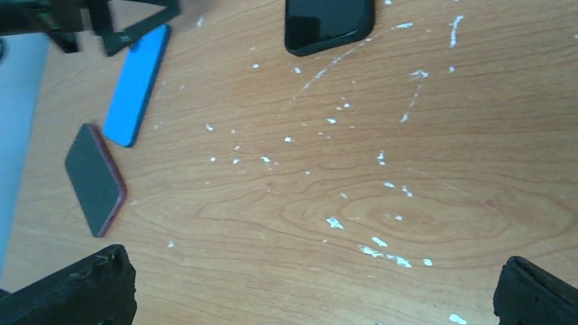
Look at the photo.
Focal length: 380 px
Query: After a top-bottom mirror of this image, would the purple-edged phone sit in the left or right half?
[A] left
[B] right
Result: [A]
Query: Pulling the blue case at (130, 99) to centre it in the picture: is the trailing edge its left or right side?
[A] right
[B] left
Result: [B]
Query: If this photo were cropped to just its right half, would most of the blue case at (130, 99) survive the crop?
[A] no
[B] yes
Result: [A]
